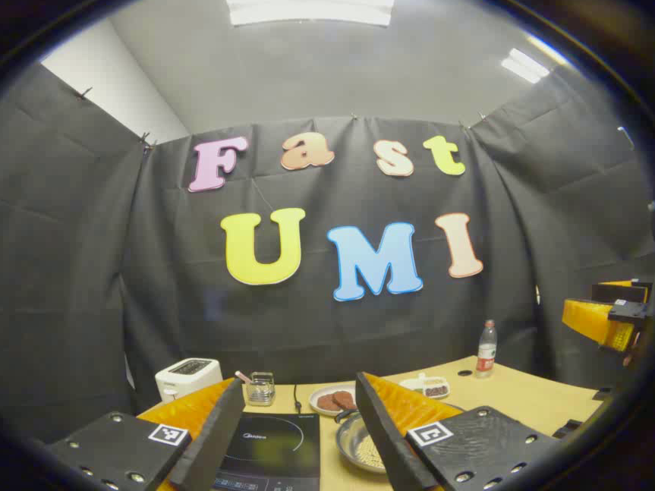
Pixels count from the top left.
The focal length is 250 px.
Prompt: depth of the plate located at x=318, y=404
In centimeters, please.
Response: 60.2 cm, roughly.

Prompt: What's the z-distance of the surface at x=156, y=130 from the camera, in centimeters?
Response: Close to 166.5 cm.

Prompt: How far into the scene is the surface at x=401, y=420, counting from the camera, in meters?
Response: 0.081 m from the camera.

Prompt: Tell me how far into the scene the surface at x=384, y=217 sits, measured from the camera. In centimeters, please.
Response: Around 105.3 cm.

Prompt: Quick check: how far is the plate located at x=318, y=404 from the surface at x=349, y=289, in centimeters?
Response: Roughly 51.4 cm in a straight line.

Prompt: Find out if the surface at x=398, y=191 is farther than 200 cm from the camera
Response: Nope.

